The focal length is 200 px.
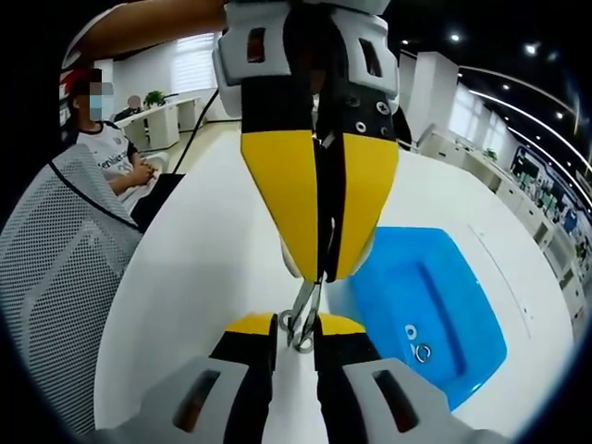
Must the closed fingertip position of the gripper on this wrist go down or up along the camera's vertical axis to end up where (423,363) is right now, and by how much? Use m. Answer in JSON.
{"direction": "down", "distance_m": 0.059}

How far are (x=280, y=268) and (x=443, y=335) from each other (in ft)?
0.607

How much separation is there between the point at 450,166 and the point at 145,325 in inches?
42.17

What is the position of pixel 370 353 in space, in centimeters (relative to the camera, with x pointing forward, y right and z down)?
(6.2, 2.9, 5.1)

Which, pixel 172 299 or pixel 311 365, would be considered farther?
pixel 172 299

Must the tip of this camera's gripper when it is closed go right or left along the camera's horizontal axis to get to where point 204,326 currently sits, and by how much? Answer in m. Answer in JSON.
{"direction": "left", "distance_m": 0.080}

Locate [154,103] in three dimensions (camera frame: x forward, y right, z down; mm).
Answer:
(2274, -2600, -2217)

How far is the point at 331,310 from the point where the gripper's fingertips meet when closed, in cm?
4.4

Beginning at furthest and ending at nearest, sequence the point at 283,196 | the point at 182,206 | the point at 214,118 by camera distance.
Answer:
the point at 214,118, the point at 182,206, the point at 283,196

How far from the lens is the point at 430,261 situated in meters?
0.188

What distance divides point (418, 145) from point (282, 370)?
2415mm

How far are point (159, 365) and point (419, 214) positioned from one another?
40.5 centimetres

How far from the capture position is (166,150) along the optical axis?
2.502 m

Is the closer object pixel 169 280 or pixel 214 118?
pixel 169 280

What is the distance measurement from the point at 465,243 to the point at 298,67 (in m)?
0.368

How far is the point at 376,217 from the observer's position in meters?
0.057

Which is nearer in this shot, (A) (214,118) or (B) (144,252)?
(B) (144,252)

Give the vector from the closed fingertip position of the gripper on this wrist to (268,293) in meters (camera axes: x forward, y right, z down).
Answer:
(0.041, -0.030, -0.001)

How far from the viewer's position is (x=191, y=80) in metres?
2.947

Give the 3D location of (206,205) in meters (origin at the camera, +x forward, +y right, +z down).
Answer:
(0.253, -0.128, -0.028)

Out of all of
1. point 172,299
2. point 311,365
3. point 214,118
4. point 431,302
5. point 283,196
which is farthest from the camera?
point 214,118

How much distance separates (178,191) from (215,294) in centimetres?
20.7

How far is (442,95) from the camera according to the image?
2561 mm

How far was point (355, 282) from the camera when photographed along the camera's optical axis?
16.7 centimetres

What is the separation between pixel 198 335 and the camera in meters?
0.125

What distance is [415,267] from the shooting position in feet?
0.652

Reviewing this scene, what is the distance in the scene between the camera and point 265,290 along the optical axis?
0.168 meters
